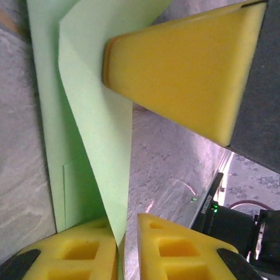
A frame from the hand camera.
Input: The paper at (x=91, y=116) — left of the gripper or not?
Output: Yes.
